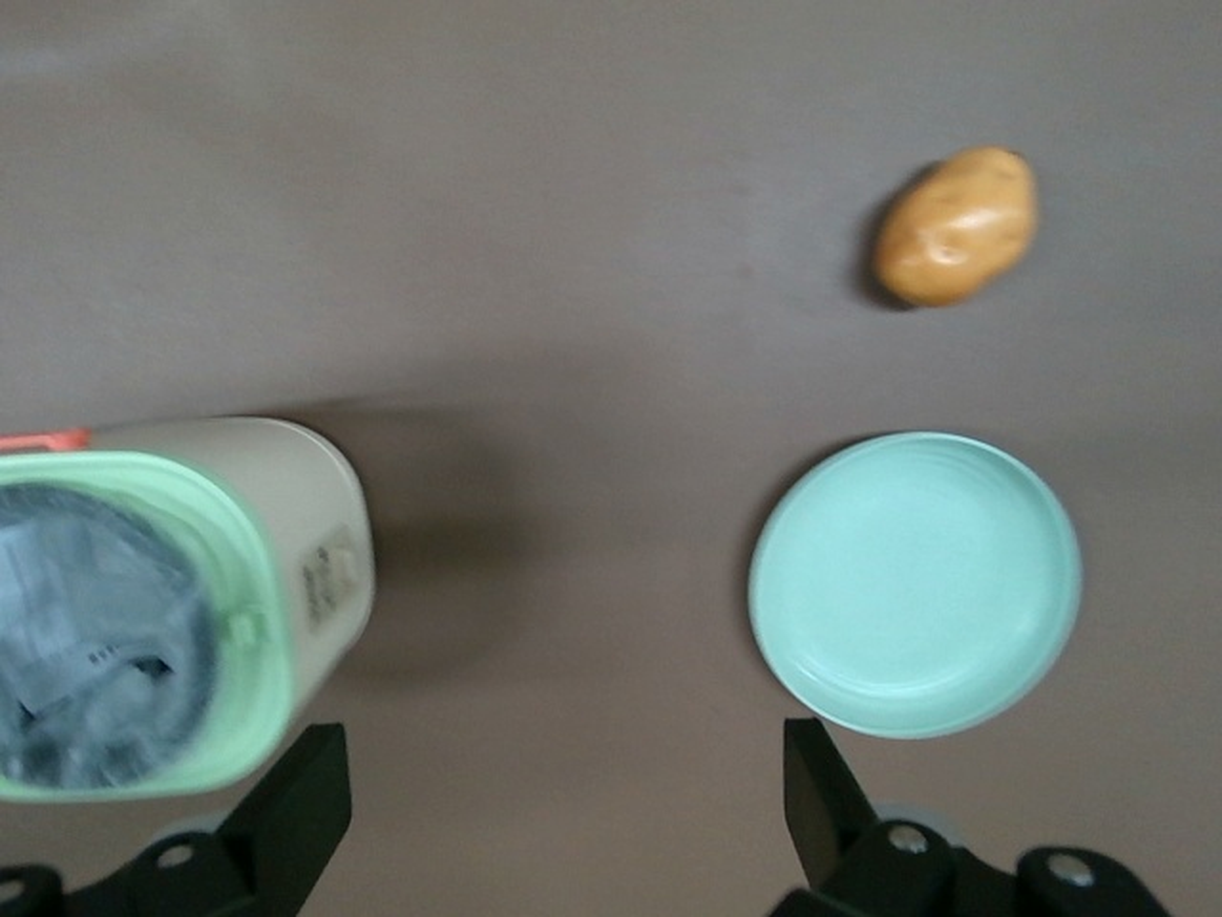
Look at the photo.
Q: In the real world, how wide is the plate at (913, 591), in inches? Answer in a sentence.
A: The plate at (913, 591) is approximately 8.0 in in width.
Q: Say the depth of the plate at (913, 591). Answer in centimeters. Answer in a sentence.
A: The plate at (913, 591) lies at roughly 46.8 cm from the camera.
